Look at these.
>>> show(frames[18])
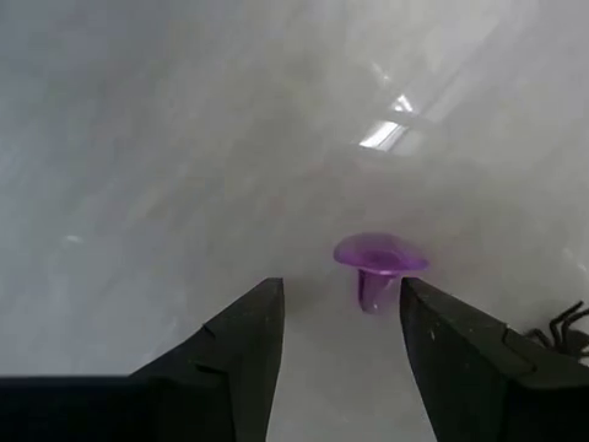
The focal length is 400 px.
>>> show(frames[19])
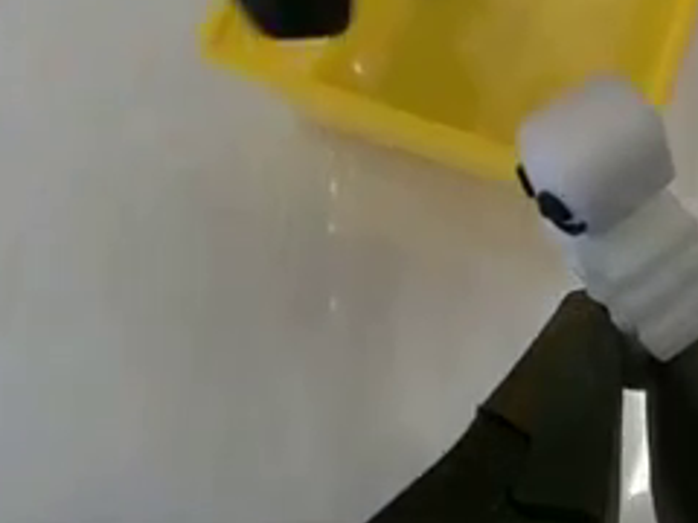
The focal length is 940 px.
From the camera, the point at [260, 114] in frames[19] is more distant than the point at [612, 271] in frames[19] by 20.5 cm.
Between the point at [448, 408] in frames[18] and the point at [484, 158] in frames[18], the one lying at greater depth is the point at [484, 158] in frames[18].
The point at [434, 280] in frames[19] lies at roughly 27.0 cm from the camera.
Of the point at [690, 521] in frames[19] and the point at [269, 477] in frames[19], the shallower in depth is the point at [690, 521] in frames[19].
